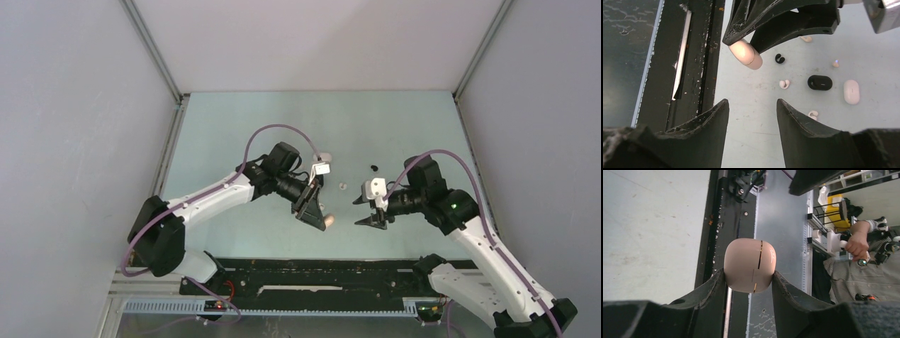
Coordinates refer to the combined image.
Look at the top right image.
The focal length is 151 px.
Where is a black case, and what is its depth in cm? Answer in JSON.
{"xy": [820, 82], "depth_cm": 37.9}
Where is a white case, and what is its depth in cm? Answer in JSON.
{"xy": [852, 91], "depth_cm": 39.0}
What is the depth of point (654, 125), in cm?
31.5
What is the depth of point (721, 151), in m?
0.118
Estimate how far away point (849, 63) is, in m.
0.437
